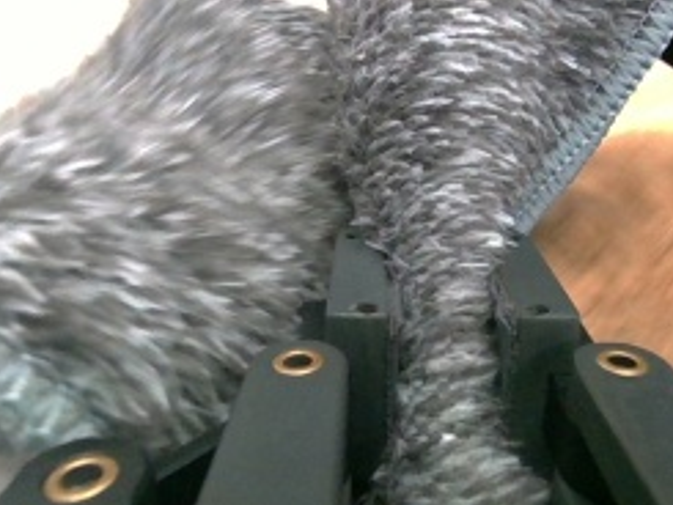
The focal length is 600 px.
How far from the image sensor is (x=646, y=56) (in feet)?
0.332

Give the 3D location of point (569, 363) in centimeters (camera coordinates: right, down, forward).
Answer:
(2.9, 1.4, 7.1)

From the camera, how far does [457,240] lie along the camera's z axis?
0.092 metres

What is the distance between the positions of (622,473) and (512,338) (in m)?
0.025

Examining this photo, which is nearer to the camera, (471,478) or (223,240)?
(471,478)

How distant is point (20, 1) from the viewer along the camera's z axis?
34.3 centimetres

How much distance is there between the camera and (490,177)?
9.5 centimetres

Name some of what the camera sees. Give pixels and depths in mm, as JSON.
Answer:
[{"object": "fuzzy grey cloth", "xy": [454, 119], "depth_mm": 96}]

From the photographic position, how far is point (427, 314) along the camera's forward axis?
0.294 ft

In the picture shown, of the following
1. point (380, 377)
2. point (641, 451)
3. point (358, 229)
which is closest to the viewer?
point (641, 451)

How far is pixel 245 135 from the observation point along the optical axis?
4.72 inches

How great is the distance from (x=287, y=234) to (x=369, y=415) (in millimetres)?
44

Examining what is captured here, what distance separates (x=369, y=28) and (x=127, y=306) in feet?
0.202

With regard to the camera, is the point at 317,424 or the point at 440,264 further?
the point at 440,264

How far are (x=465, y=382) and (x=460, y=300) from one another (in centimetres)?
1.3

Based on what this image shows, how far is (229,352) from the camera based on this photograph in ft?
0.343

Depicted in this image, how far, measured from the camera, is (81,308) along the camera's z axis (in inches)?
3.83

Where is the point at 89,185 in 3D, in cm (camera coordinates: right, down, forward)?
(-4.2, -1.1, 10.6)
